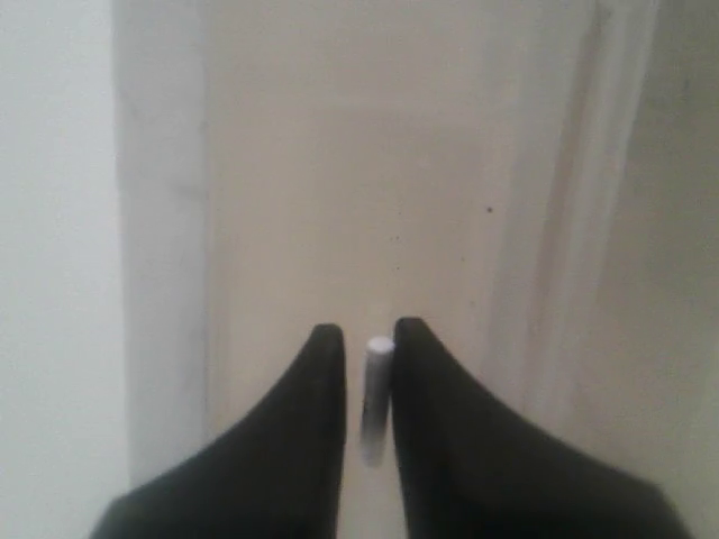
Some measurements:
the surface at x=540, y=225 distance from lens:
12 cm.
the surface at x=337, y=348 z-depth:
11 cm.
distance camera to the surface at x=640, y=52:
11 cm.
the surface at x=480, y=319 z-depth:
12 cm.
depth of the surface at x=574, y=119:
11 cm.
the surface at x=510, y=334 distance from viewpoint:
12 cm.
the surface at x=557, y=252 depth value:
12 cm.
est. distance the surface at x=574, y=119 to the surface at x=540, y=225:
2 cm.
